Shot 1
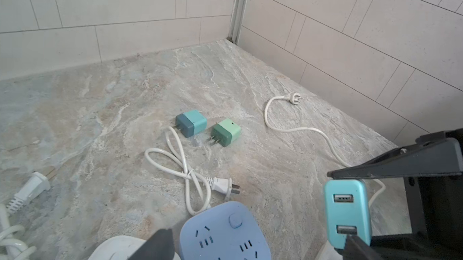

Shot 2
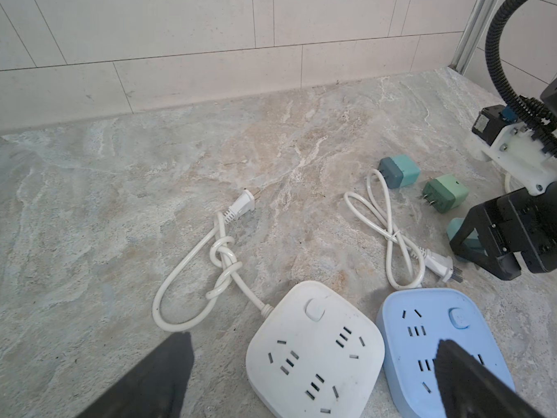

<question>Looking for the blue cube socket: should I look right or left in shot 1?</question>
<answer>right</answer>
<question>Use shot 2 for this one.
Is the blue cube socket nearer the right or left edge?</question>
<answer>right</answer>
